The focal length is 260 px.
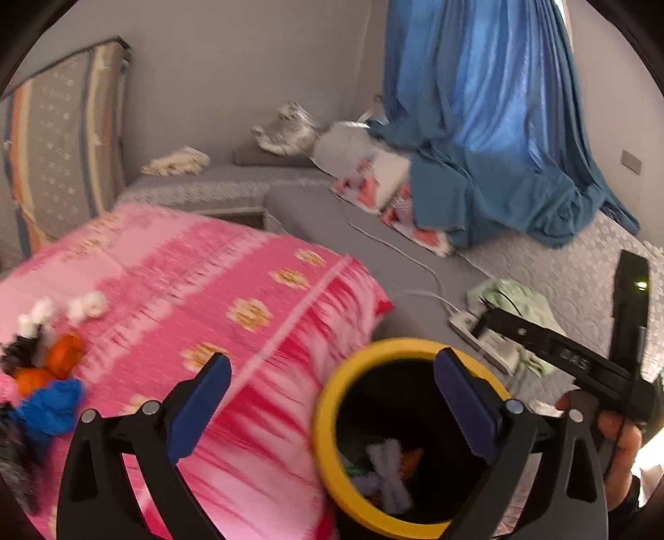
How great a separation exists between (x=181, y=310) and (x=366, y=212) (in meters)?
1.062

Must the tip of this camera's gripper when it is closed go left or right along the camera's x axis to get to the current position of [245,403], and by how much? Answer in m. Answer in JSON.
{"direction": "left", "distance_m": 0.076}

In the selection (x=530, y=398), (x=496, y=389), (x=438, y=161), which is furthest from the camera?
(x=438, y=161)

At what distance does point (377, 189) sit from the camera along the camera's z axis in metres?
1.211

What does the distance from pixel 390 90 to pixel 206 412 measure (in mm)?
2116

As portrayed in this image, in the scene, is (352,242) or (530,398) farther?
(352,242)

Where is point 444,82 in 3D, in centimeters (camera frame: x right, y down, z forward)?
(62.5, -112.4, 100.3)

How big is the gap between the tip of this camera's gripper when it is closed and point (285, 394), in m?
0.126

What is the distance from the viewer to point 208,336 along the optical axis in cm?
24.4

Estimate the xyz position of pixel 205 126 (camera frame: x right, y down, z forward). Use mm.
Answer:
(-1111, -1356, 1712)

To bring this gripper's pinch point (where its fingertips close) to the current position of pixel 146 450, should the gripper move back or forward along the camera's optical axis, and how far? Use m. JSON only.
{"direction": "back", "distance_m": 0.087}

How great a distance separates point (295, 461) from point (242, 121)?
7.945 feet

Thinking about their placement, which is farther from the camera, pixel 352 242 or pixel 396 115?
pixel 396 115

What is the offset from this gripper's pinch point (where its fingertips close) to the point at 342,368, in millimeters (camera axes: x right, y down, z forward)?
(12, 65, 156)

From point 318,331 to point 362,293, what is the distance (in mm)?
152

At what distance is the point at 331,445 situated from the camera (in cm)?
20.8

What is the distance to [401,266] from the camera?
779 millimetres

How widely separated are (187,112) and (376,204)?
72.37 inches

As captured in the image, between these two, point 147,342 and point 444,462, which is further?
point 444,462

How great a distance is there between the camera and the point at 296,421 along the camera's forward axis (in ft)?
0.692

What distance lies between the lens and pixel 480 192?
0.863 metres

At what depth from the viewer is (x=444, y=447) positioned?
32.7cm

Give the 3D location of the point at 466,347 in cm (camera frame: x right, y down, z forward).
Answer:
(29.5, 14.3, 49.7)

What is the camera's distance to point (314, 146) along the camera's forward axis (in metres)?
2.102

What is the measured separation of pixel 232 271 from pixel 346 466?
1.221 feet

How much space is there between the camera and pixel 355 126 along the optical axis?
1799 mm

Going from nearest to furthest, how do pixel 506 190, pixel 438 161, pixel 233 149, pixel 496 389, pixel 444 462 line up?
pixel 496 389 → pixel 444 462 → pixel 506 190 → pixel 438 161 → pixel 233 149
